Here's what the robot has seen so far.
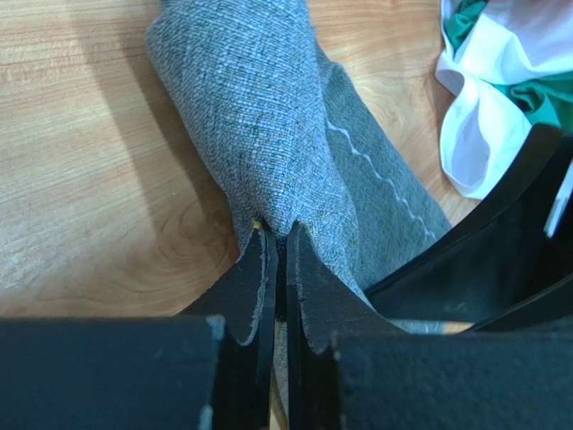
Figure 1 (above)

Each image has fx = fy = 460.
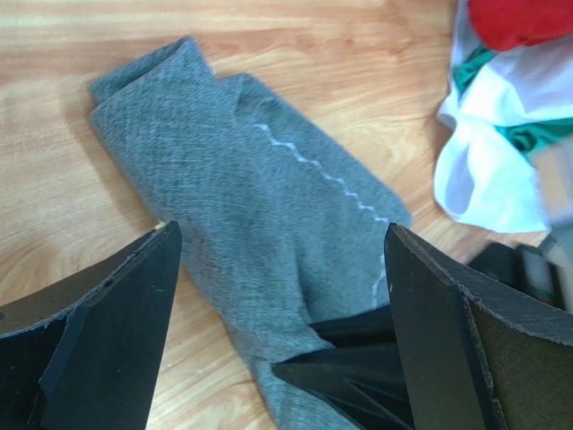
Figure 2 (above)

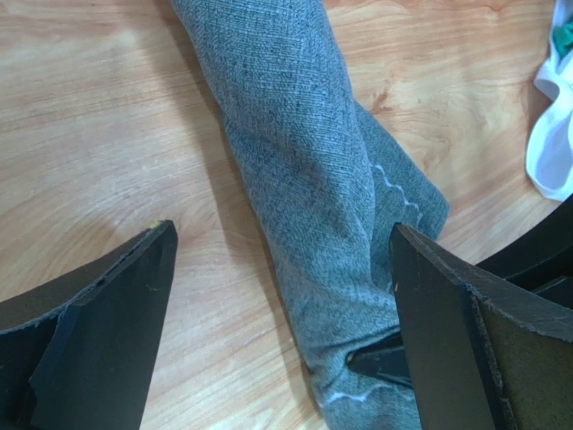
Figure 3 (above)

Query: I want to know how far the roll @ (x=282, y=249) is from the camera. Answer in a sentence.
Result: Measured from the camera, the roll @ (x=282, y=249) is 19.2 centimeters away.
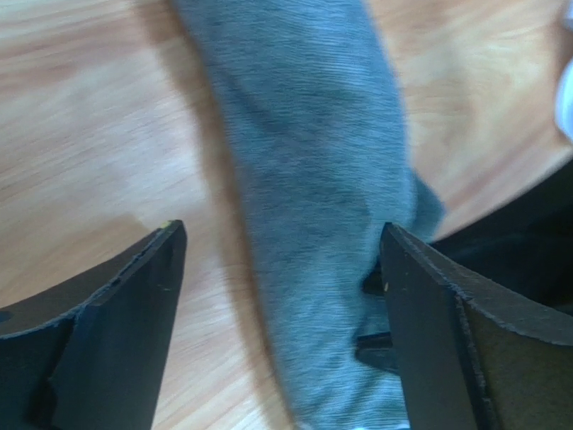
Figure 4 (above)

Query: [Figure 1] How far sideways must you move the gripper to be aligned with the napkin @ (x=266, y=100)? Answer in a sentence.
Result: Relative to the jaws, the side-to-side position of the napkin @ (x=266, y=100) is 0.5 centimeters left.
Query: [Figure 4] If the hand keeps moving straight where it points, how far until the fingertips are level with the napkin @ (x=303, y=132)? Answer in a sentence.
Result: The remaining forward travel before the fingers are even with the napkin @ (x=303, y=132) is 4.6 centimeters.
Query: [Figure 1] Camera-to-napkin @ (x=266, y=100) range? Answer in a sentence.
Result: The camera is separated from the napkin @ (x=266, y=100) by 14.2 centimeters.
